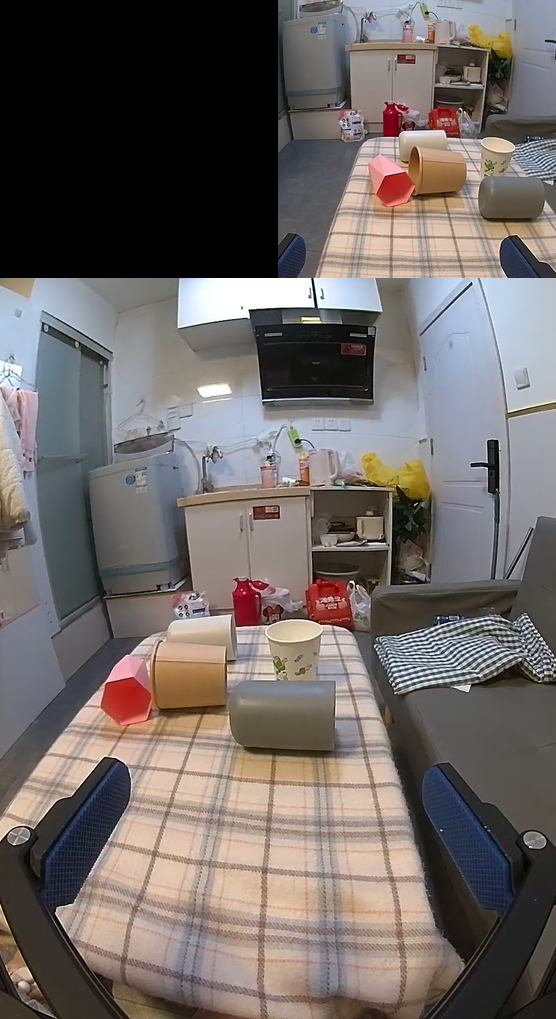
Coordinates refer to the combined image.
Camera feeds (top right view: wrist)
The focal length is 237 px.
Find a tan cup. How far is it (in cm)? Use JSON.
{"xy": [438, 169], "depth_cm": 39.5}
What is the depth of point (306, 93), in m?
1.824
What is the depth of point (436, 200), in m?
0.422
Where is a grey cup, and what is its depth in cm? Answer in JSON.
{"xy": [511, 197], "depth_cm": 34.1}
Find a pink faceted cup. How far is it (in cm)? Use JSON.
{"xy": [390, 180], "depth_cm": 38.3}
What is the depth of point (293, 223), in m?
1.074
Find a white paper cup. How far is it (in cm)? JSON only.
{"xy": [496, 157], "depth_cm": 42.9}
